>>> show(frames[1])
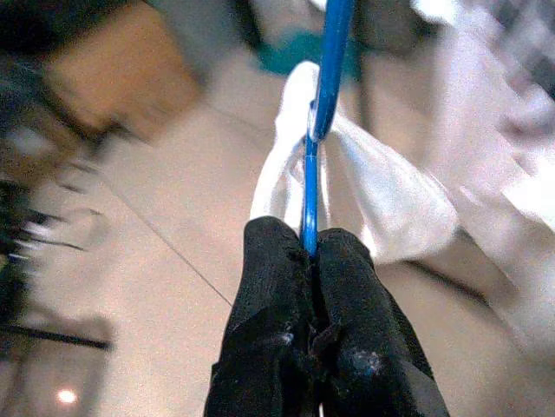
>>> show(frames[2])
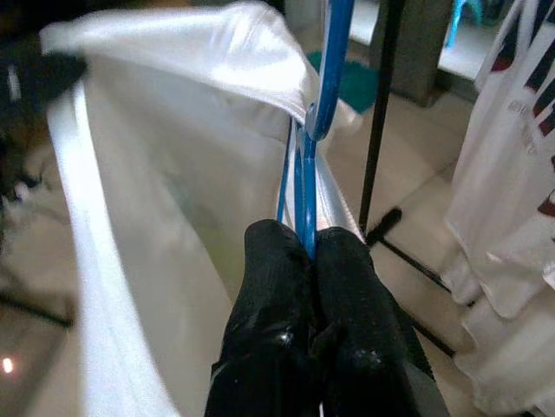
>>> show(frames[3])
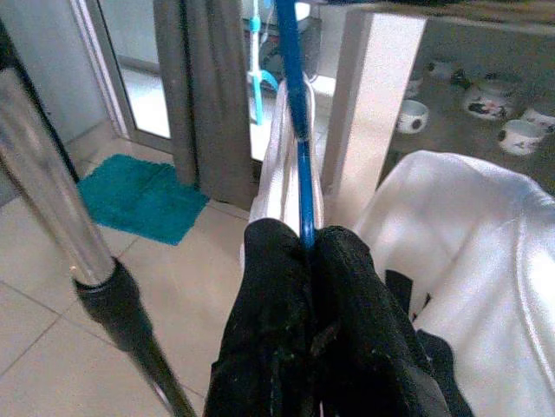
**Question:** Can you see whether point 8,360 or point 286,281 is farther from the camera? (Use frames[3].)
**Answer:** Point 8,360

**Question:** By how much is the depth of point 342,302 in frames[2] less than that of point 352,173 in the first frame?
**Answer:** 0.07 m

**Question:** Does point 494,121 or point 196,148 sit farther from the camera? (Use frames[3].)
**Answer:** Point 196,148

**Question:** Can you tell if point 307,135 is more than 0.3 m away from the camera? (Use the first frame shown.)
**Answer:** No

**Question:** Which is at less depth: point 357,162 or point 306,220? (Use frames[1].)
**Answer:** Point 306,220

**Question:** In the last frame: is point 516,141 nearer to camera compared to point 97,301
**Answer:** No

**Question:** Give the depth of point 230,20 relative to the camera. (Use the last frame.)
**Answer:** 0.77 m

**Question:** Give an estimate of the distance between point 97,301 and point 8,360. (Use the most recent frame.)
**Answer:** 0.96 m

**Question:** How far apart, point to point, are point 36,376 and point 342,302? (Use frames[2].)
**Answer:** 1.12 m

